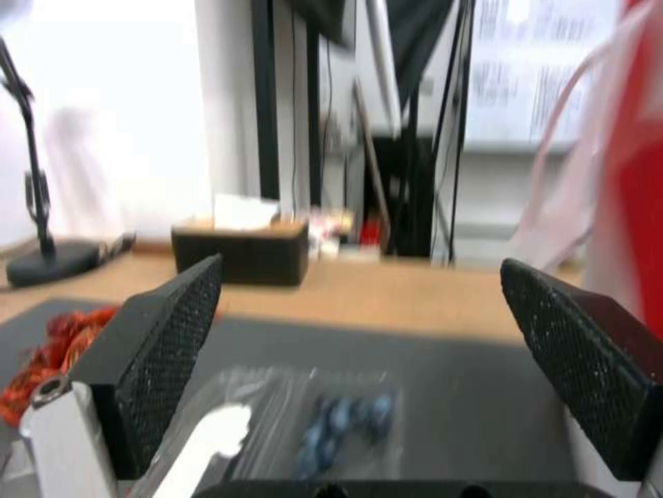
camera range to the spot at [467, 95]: 214.5 centimeters
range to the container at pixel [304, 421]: 33.8 centimeters
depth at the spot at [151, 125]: 71.6 centimeters
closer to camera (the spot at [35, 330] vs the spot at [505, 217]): the spot at [35, 330]
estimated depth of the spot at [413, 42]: 114.0 centimeters
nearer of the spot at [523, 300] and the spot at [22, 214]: the spot at [523, 300]
